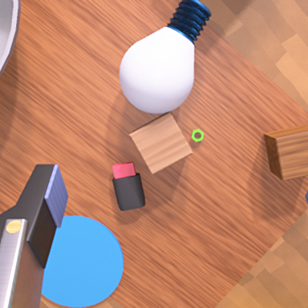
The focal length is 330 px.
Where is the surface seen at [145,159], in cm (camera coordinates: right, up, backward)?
(-0.6, -0.4, -25.4)

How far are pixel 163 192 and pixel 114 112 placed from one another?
0.274ft

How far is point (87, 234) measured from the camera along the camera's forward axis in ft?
0.990

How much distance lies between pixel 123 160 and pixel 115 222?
0.058m

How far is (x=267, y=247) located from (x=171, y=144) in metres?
0.140

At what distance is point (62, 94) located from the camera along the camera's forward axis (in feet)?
0.935

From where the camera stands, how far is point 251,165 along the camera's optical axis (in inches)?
11.30

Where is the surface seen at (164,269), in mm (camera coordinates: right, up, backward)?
(10, -108, -308)

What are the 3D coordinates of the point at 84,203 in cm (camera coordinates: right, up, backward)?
(-6.3, -4.5, -30.1)

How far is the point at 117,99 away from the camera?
283mm

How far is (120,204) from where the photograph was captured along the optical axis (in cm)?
28.6

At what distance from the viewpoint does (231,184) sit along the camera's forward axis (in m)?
0.291

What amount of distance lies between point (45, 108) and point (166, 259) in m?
0.174

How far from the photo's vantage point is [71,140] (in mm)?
291

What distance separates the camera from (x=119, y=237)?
0.305 meters

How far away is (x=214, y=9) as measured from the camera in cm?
26.6
